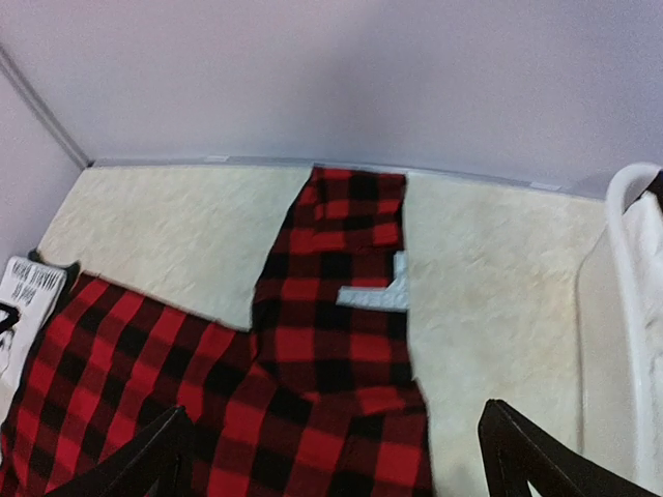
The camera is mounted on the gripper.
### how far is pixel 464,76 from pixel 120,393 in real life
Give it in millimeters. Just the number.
555

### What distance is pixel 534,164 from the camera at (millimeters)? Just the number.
413

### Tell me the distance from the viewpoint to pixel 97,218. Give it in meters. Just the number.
0.543

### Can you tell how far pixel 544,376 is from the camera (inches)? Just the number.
12.1

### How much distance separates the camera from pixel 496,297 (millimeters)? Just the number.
362

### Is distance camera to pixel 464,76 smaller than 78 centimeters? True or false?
True.

